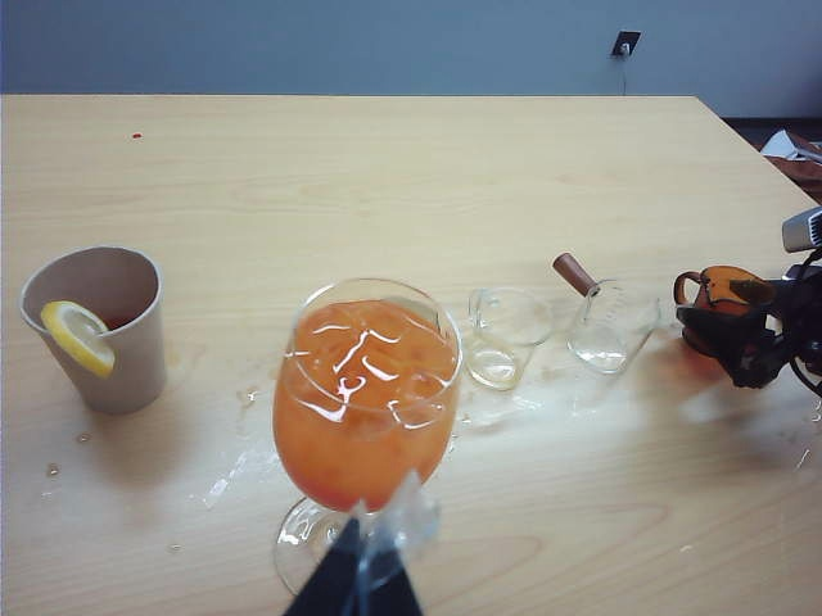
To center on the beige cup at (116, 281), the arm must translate left.
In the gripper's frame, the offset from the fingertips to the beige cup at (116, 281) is 19.2 cm left, 9.0 cm down and 27.6 cm forward.
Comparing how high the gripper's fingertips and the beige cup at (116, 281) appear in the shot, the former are lower.
